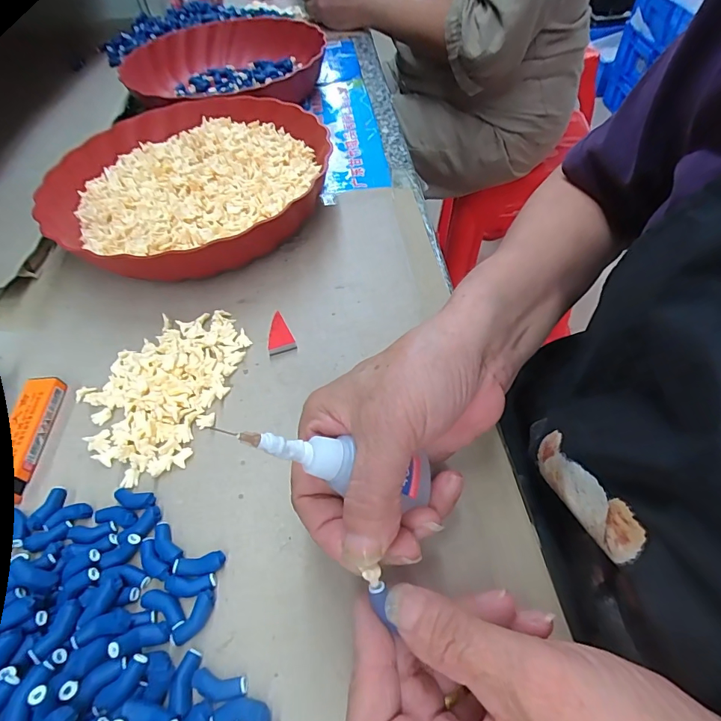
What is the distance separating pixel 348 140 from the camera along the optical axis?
46.8 cm

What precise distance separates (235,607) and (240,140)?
0.39 meters

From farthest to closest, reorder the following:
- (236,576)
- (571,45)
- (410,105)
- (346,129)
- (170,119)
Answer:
1. (410,105)
2. (571,45)
3. (346,129)
4. (170,119)
5. (236,576)

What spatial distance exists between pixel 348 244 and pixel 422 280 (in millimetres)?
73

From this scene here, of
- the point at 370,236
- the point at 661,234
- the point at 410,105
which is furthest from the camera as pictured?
the point at 410,105

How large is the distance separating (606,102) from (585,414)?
2.25 metres

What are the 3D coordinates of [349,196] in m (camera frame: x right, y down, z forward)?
(-0.010, -0.155, 0.404)

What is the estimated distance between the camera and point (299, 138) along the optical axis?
0.41 metres

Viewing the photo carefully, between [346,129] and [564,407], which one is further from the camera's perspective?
[346,129]

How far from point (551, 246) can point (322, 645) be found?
0.811ft

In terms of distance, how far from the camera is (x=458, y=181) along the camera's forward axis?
2.638 feet

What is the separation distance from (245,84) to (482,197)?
21.13 inches

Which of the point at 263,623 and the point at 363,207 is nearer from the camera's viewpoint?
the point at 263,623

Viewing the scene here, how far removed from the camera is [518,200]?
2.971ft

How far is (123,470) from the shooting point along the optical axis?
0.25 metres

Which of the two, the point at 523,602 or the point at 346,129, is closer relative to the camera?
the point at 523,602

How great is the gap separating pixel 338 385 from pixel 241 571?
0.11 metres

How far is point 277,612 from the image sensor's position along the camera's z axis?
0.669 ft

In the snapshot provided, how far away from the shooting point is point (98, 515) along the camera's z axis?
0.766 ft

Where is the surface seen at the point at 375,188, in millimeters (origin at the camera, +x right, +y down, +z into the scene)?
(14, -163, 407)

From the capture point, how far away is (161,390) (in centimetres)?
26.9

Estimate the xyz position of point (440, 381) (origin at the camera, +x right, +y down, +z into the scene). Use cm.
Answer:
(3.3, 0.9, 18.0)

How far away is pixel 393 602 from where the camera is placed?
0.16m
